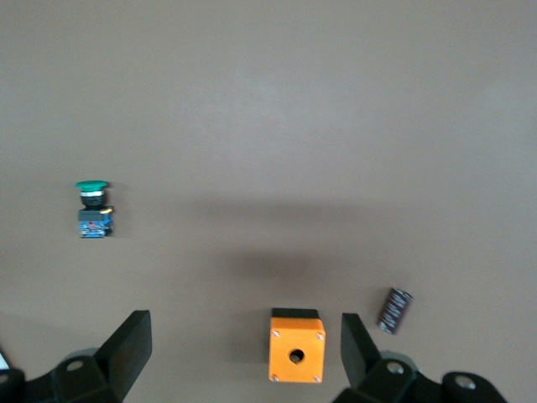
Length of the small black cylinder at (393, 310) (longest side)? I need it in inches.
2.6 in
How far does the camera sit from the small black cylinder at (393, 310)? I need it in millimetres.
471 mm
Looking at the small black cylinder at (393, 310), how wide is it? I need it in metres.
0.032 m
